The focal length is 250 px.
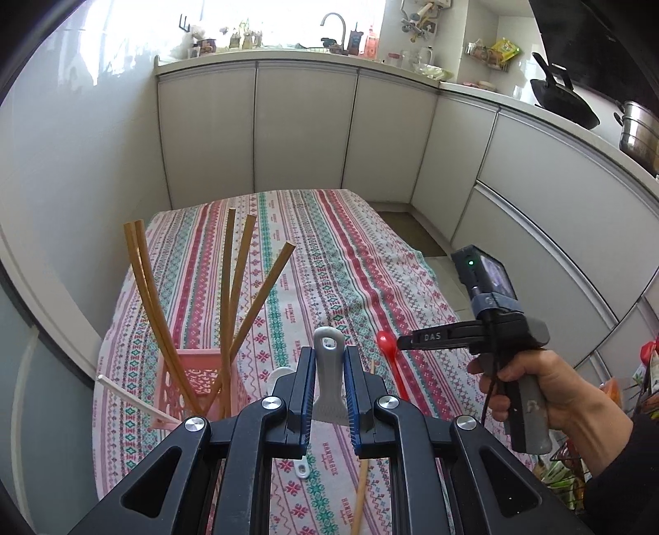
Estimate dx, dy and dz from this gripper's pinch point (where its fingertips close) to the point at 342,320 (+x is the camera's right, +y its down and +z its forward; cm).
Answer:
(1.8, 1.3, 24.8)

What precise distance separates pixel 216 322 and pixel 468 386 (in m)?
0.381

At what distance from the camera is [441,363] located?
0.340 m

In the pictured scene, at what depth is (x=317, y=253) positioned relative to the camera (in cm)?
48.8

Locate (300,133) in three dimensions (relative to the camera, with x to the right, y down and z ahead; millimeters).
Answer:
(-125, -639, 896)

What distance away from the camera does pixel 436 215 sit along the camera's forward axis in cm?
109.6

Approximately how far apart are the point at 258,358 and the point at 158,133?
1.009 meters

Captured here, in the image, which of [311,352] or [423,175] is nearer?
[311,352]

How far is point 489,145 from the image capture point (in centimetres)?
68.9

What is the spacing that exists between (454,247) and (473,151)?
42.8 centimetres

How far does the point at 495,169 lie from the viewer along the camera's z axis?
69.6 centimetres

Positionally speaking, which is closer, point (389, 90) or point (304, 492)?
point (304, 492)

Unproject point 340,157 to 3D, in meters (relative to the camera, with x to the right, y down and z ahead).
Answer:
(0.040, -0.581, 1.020)

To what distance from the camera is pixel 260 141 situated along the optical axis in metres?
0.878

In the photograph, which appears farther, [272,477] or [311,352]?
[272,477]

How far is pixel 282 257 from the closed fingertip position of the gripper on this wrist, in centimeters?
7.1

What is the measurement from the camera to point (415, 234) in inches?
47.47

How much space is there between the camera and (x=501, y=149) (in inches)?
25.21

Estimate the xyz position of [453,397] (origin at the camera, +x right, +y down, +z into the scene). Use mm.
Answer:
(171, 152, 302)

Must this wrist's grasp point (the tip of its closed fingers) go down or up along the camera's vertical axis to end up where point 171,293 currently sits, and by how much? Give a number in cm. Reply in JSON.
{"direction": "up", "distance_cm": 2.6}

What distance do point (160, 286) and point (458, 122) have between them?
1169 mm

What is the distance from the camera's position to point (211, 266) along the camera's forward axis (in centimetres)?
43.1

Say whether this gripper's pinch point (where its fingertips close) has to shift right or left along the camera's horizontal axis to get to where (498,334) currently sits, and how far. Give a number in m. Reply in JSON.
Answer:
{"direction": "right", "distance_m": 0.142}

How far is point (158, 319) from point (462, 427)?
0.724ft

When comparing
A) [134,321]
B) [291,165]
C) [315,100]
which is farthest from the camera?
[291,165]

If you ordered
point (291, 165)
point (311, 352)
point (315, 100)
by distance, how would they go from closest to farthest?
1. point (311, 352)
2. point (315, 100)
3. point (291, 165)

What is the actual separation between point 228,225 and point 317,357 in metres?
0.090
